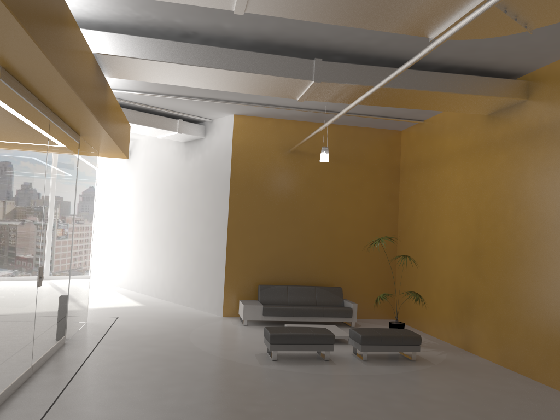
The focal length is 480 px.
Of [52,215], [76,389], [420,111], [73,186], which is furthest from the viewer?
[420,111]

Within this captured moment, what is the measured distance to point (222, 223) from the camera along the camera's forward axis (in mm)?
10911

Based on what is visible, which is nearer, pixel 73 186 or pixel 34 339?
pixel 34 339

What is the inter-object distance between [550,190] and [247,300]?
619 centimetres

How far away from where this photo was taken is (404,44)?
6487mm

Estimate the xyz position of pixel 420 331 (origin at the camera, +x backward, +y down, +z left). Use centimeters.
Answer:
(-1015, 253, -295)

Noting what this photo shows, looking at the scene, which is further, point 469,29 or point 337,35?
point 337,35

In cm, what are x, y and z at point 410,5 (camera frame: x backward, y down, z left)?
(-459, -194, -124)

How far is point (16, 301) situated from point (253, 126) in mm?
6772

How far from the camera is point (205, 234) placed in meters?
11.4

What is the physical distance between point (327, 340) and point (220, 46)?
4.59 meters

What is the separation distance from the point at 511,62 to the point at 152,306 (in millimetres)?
9004

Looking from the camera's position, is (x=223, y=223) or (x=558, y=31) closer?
(x=558, y=31)

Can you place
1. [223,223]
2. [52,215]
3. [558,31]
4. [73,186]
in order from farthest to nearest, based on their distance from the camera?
[223,223], [73,186], [52,215], [558,31]

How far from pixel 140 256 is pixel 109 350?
6.82m

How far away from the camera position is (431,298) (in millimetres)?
9810

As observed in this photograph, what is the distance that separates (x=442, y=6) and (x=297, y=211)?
22.5 feet

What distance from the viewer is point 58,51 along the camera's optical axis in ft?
14.6

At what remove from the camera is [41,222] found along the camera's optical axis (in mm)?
5988

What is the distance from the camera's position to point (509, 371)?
7.26m

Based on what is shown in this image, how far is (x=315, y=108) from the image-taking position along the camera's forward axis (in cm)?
997

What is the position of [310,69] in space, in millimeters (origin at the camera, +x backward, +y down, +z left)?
(-6688, -1942, -426)

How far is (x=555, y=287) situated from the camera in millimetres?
6565
